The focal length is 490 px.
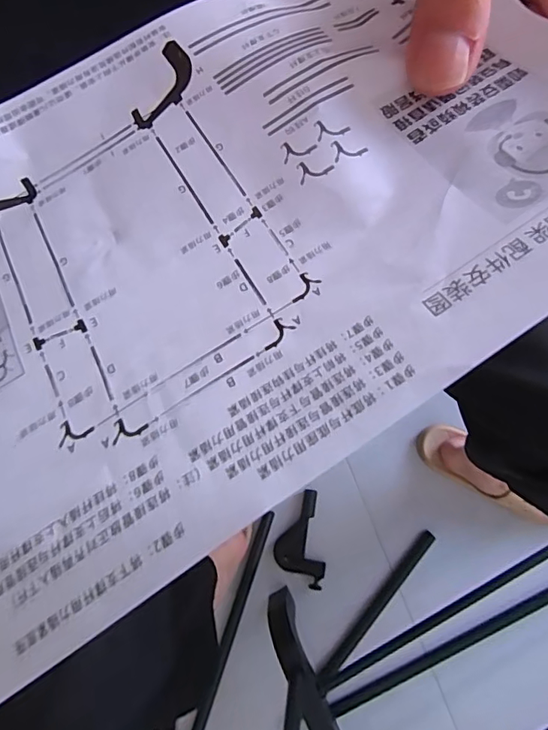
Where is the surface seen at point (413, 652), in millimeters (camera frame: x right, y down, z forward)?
(247, 477, 958)

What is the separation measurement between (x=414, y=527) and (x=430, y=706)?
0.284 metres

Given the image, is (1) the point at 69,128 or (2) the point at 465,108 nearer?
(2) the point at 465,108

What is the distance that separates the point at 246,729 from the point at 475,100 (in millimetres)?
1082

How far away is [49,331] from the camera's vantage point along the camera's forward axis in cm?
12.2

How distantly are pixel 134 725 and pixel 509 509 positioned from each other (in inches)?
28.60

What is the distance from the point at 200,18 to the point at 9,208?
80 mm

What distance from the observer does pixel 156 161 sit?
0.128 meters

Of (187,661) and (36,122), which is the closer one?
(36,122)

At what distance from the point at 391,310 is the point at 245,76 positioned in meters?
0.081

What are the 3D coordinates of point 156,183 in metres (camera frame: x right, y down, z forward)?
(-0.032, -0.051, 0.126)

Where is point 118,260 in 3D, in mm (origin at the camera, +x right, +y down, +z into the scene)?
(-39, -28, 122)

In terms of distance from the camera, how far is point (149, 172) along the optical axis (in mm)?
127

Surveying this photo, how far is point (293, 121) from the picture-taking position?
120mm

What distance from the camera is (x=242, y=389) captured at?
10.6cm

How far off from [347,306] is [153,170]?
6.8 centimetres

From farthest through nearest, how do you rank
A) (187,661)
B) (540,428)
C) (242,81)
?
1. (187,661)
2. (540,428)
3. (242,81)

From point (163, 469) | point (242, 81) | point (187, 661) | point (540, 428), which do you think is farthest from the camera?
point (187, 661)

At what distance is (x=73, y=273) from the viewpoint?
12.5 cm

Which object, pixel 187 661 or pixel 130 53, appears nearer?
pixel 130 53

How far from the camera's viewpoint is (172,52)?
5.15 inches

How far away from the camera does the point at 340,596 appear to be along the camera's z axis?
0.963 meters

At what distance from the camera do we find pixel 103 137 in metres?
0.133
